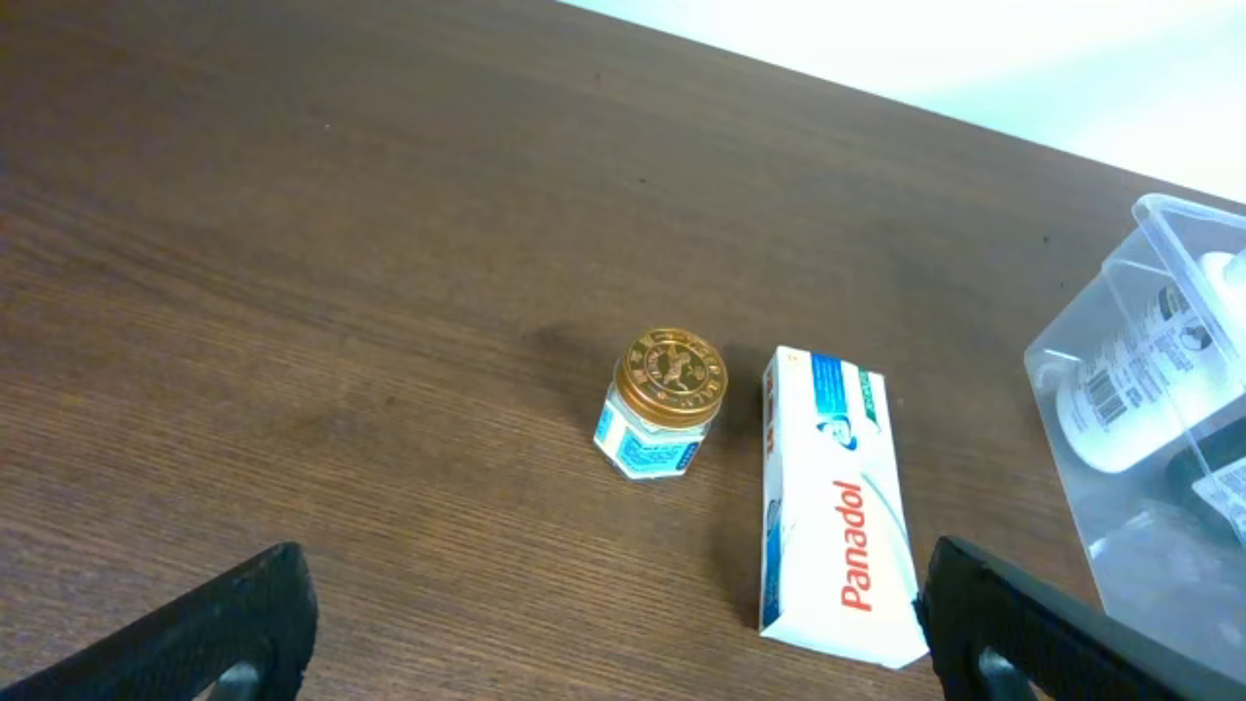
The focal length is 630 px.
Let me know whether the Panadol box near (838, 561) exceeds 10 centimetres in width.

Nope.

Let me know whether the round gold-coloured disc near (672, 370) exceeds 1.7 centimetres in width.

Yep.

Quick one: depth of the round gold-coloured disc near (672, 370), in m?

The round gold-coloured disc near (672, 370) sits about 0.224 metres away.

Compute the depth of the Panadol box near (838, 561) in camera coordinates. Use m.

About 0.216 metres from the camera.

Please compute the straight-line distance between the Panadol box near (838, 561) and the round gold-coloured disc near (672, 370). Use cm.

Roughly 8.6 centimetres.

